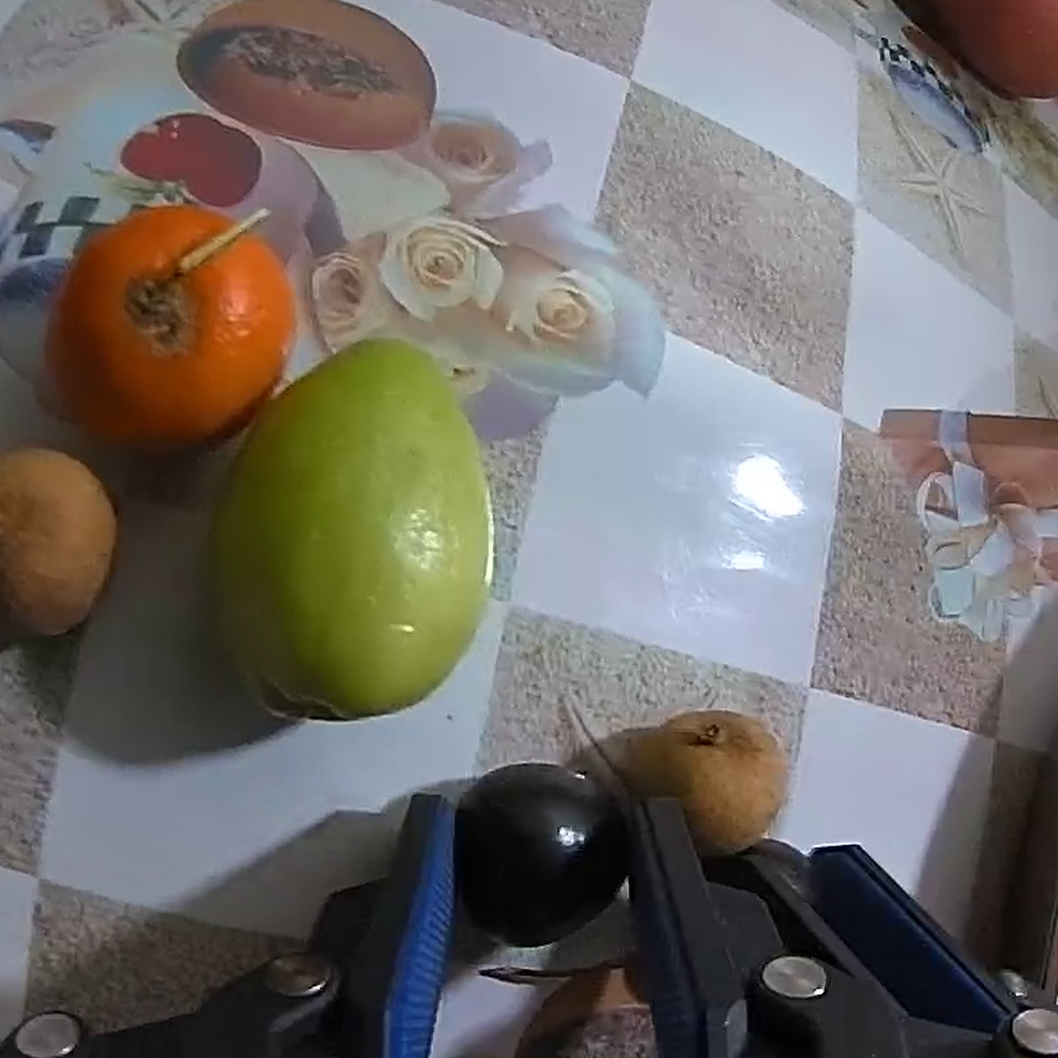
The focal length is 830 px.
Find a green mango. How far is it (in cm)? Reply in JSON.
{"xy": [355, 532], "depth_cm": 9.8}
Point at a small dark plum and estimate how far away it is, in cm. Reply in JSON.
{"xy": [541, 856], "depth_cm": 11.7}
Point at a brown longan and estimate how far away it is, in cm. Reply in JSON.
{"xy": [717, 775], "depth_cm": 12.9}
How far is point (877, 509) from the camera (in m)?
0.18
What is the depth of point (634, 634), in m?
0.15
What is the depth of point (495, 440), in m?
0.14
